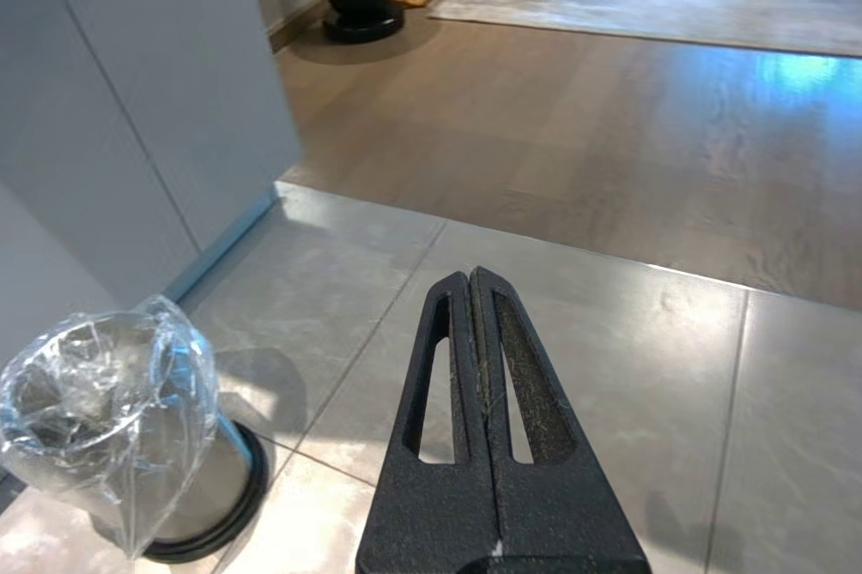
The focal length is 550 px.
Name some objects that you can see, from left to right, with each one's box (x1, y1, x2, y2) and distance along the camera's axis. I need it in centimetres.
- black round base: [143, 422, 269, 564]; 77.6 cm
- metal trash can: [143, 419, 269, 563]; 74.8 cm

